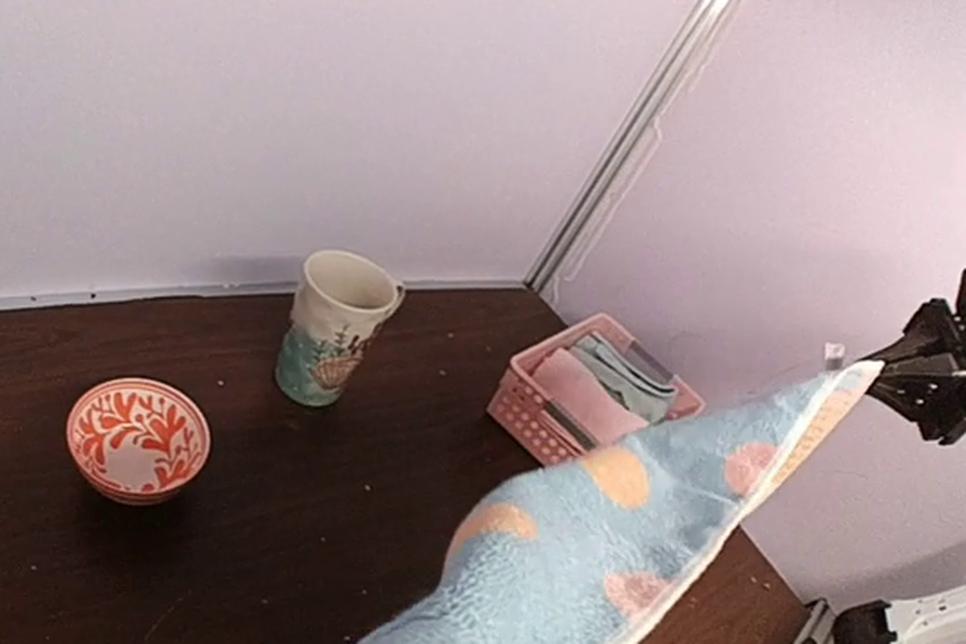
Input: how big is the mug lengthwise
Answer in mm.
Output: Approx. 154 millimetres.
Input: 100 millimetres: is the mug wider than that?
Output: No.
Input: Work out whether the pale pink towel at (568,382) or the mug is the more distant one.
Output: The pale pink towel.
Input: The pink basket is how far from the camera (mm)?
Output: Approx. 687 millimetres.
